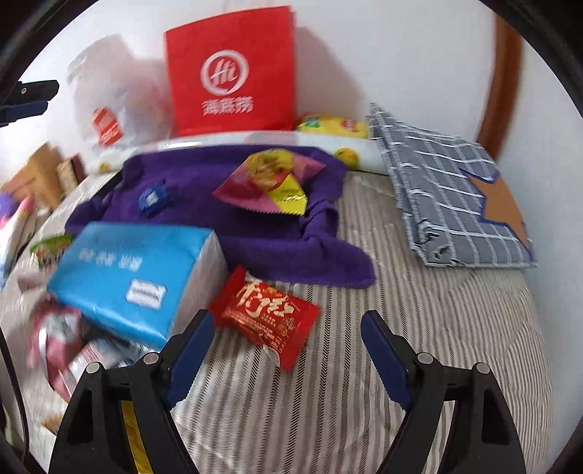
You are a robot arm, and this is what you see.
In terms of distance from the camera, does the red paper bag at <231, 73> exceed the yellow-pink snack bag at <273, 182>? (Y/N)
Y

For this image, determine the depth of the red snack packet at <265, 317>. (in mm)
146 millimeters

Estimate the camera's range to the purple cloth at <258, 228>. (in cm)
22.4 centimeters

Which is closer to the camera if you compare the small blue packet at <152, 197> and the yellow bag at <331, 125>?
the small blue packet

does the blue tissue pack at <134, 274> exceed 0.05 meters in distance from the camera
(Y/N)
Y

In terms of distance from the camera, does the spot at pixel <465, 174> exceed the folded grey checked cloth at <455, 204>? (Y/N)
Y

